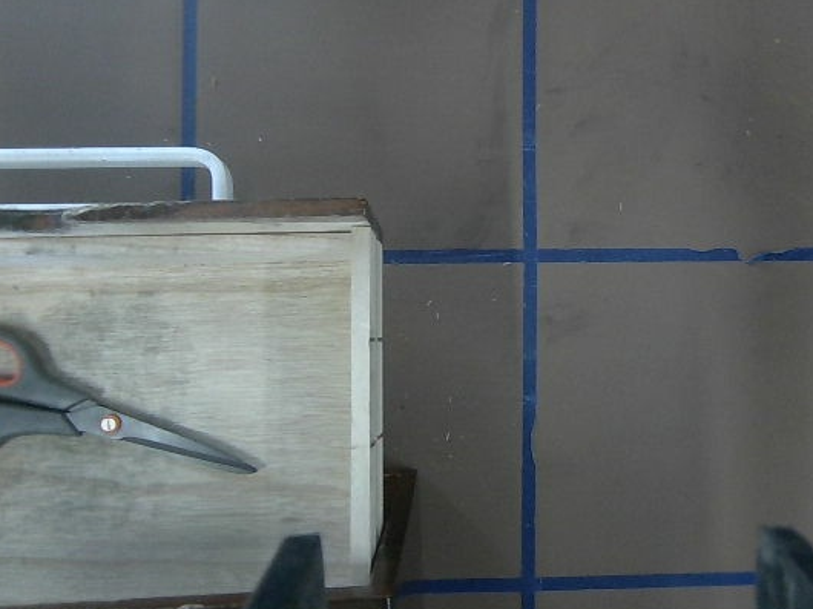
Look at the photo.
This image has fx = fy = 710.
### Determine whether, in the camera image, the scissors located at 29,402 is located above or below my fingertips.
above

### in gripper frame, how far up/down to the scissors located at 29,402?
23mm down

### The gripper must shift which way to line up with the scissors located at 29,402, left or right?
left

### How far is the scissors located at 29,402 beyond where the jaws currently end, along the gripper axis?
210mm

